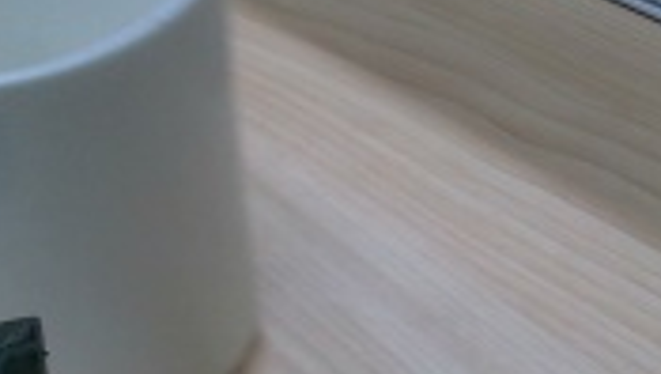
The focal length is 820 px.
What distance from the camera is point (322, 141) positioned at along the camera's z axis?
259 millimetres

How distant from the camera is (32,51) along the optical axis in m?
0.183

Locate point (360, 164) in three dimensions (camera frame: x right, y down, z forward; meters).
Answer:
(0.009, -0.006, 0.251)

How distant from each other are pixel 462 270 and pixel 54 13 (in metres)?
0.118

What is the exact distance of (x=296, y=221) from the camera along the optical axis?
0.769 feet

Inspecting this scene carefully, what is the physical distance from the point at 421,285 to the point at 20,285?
0.105 metres

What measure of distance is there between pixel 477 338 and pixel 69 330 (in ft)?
0.326

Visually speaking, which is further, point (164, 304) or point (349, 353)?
point (349, 353)

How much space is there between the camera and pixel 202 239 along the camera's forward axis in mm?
163

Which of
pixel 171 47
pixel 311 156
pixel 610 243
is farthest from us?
pixel 311 156

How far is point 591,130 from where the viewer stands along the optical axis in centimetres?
25.9

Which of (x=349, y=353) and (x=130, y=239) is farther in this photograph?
(x=349, y=353)

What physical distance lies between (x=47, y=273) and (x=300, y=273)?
8.5cm

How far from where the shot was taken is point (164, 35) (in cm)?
12.8

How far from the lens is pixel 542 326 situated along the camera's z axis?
8.12 inches

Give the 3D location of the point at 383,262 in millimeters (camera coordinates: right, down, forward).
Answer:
(14, 21, 223)

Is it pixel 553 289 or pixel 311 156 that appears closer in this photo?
pixel 553 289

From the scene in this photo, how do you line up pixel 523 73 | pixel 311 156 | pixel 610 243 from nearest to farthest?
pixel 610 243 → pixel 311 156 → pixel 523 73

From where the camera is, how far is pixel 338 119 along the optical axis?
0.266 meters

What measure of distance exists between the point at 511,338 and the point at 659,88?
116mm

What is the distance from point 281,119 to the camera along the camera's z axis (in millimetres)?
267

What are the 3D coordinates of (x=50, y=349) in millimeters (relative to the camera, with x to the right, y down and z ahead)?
(-57, 33, 165)

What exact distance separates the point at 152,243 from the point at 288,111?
123 mm
